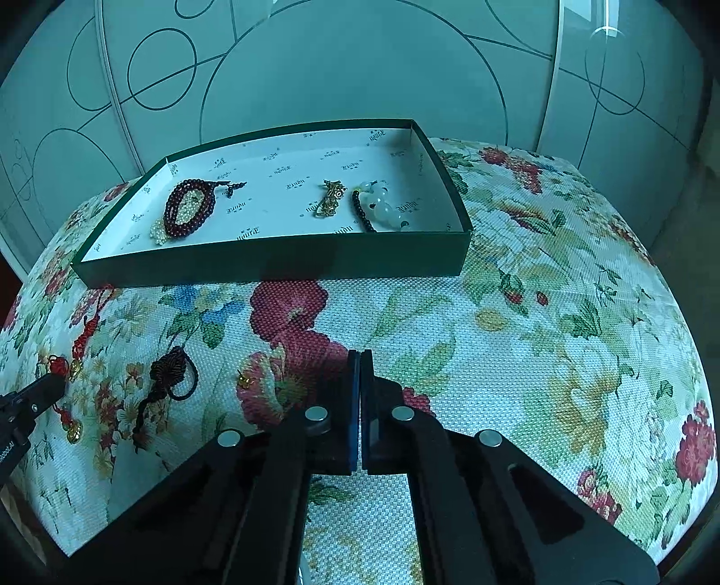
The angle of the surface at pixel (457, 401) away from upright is 90°.
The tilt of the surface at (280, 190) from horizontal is 0°.
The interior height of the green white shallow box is 35 mm.
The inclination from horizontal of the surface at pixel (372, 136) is 82°.
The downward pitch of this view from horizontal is 51°.
